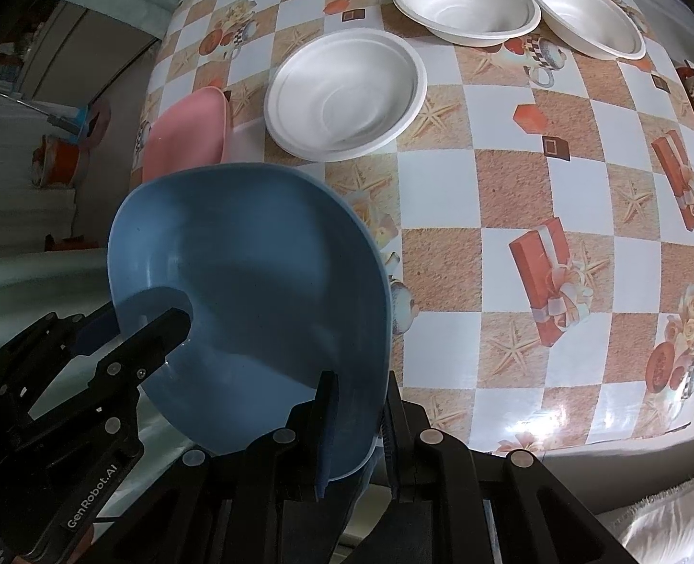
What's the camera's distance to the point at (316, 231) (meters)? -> Around 0.103 meters.
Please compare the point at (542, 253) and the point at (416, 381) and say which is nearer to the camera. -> The closer one is the point at (542, 253).
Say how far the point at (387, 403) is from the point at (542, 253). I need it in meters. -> 0.180 meters or so.
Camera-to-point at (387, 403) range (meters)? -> 0.094 meters.
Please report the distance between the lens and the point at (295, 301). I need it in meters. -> Looks like 0.119 meters.
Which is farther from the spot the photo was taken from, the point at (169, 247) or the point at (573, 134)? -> Probably the point at (573, 134).
